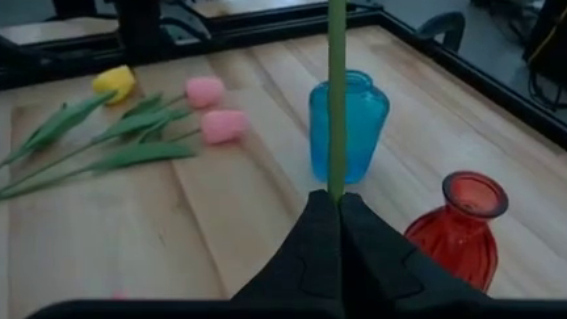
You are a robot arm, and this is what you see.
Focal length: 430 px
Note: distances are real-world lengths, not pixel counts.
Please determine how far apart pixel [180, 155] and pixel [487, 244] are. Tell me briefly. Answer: 27.9 cm
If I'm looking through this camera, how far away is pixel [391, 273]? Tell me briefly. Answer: The depth is 6.6 cm.
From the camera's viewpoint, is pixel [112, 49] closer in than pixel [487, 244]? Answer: No.
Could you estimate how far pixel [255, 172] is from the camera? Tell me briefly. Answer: I'd say 40.5 cm.
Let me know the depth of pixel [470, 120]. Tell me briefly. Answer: Looks like 48.3 cm.
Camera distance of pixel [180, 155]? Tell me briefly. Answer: Somewhere near 41.4 cm.
